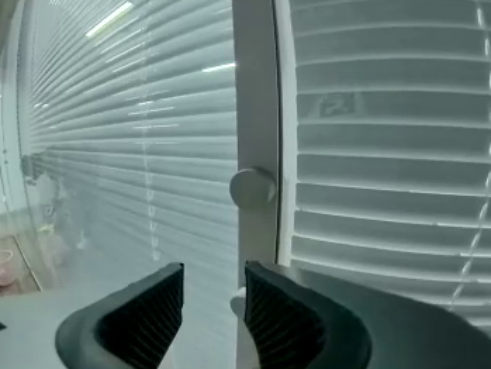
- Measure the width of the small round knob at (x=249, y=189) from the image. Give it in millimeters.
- 34 mm.
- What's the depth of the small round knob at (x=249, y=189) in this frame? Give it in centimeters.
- 15.1 cm.
